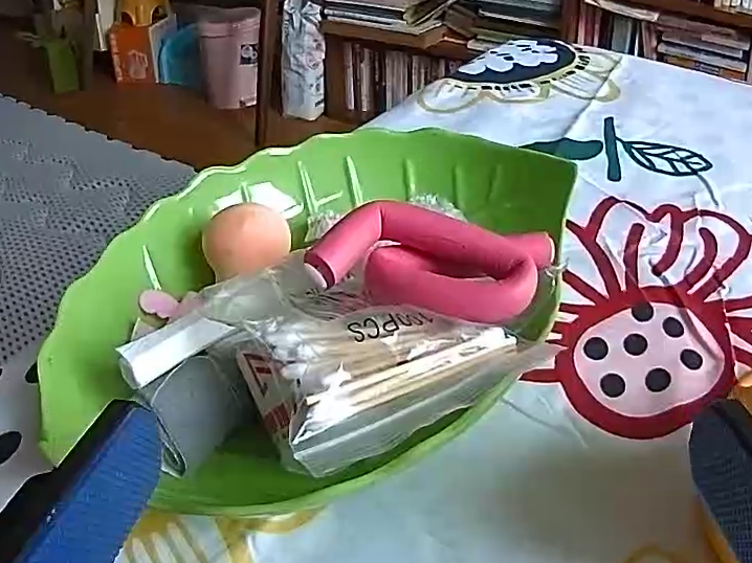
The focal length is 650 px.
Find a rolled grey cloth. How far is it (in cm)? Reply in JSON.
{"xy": [206, 407], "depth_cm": 20.0}
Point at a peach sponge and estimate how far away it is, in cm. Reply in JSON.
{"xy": [245, 240], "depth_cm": 25.6}
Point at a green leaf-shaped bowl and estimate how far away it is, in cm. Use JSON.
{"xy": [91, 318], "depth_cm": 22.2}
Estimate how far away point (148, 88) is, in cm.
239.3
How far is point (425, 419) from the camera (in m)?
0.170
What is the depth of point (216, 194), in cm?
28.5
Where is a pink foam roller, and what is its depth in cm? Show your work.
Position in the image: (442, 255)
Edge pixels: (319, 236), (539, 287)
Span in pixels = sqrt((539 - 319)**2 + (287 - 236)**2) = 226 px
Actual span ~ 7.7 cm
Distance from the camera = focal length * actual span / span in pixels = 650 * 7.7 / 226 = 22.1 cm
